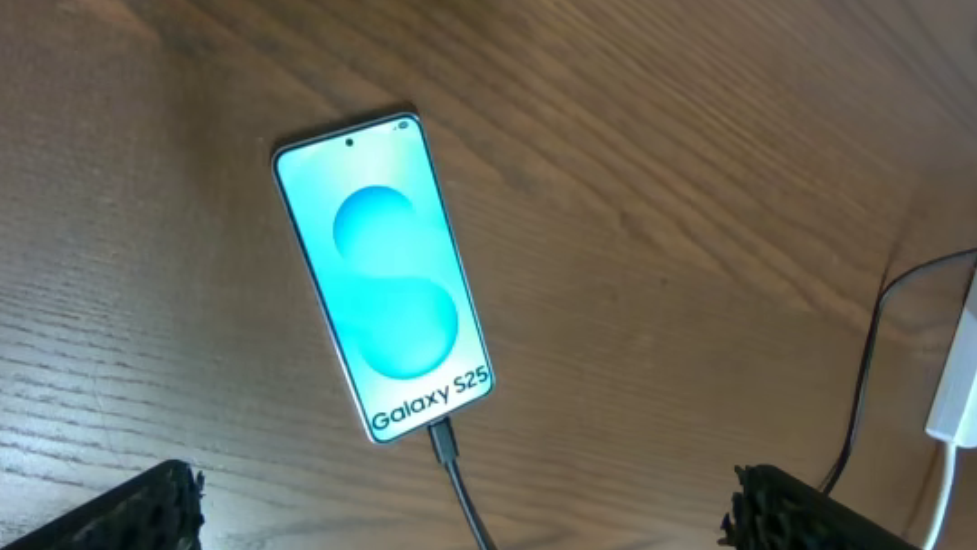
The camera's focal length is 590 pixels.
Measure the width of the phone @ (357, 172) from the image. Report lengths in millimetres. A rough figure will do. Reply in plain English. Measured across, the phone @ (357, 172) comes to 67 mm.
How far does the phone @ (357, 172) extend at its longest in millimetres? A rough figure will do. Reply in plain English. The true length of the phone @ (357, 172), not its pixel size, is 143 mm.
